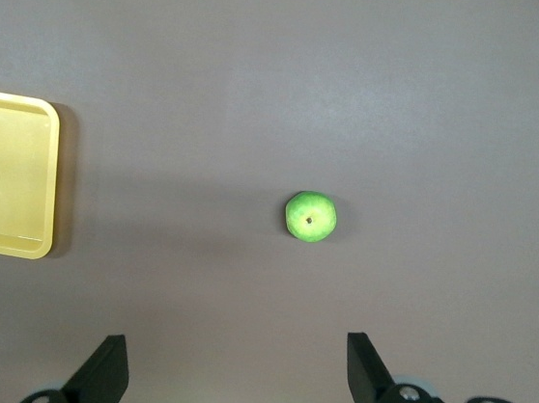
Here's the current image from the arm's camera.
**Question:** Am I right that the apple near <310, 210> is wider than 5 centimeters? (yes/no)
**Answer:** yes

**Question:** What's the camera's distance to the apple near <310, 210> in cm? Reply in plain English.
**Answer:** The depth is 55.4 centimeters.

